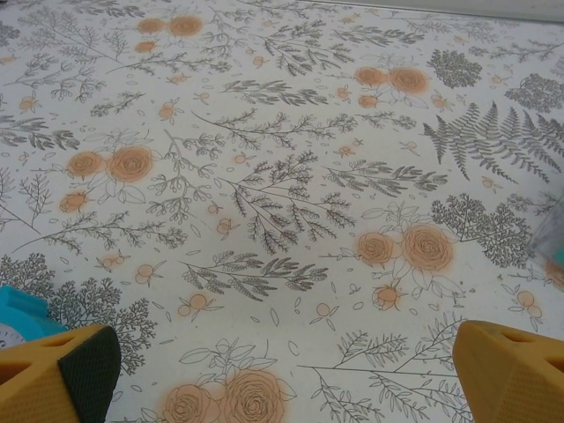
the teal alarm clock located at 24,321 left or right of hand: Left.
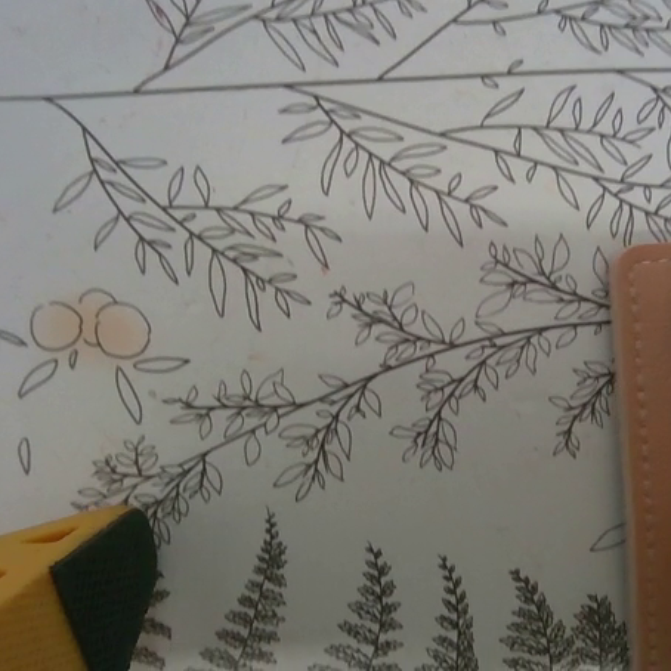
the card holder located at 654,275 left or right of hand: Right.
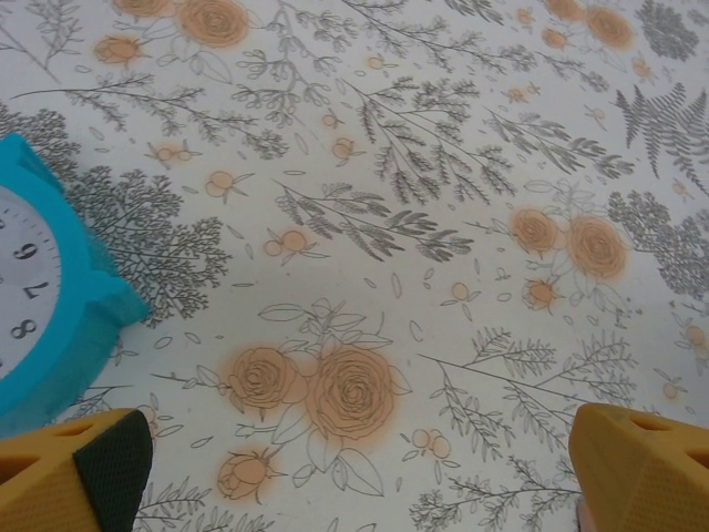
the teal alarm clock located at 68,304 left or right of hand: Left.
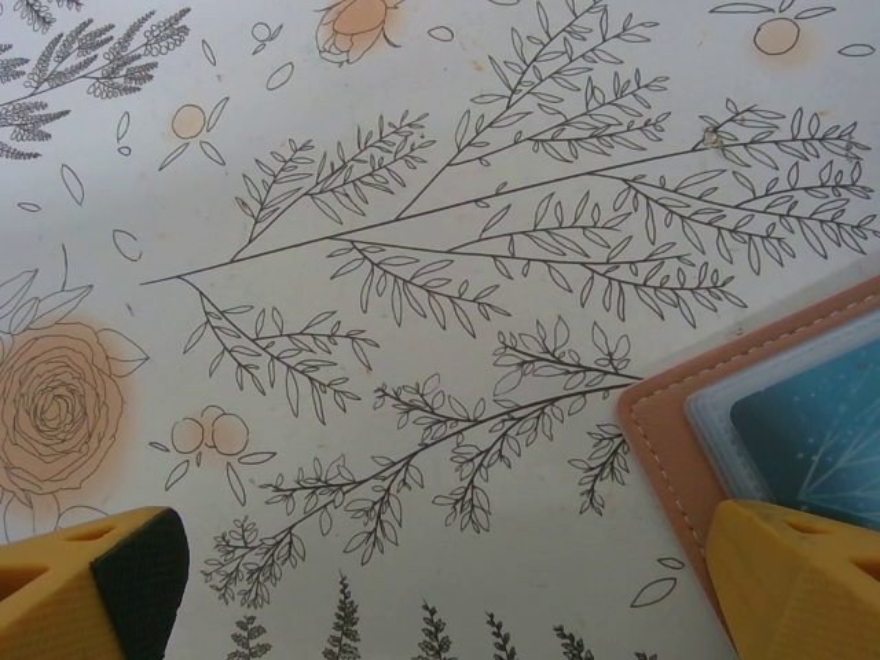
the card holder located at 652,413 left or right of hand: Right.
